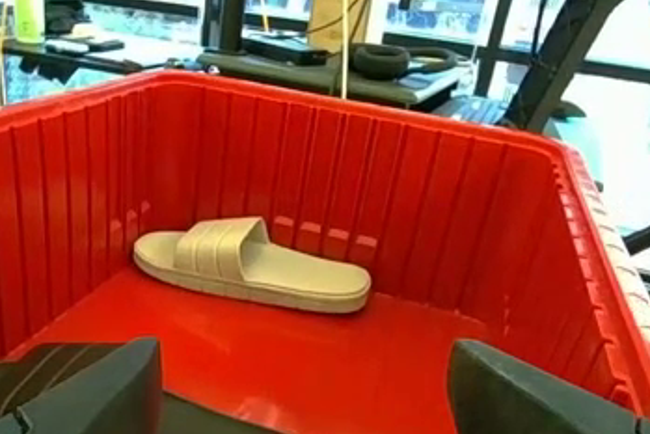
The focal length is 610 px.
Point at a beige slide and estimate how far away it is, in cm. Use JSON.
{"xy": [218, 257], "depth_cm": 60.5}
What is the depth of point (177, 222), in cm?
70.2
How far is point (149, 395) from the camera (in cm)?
9.7
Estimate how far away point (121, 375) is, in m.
0.087
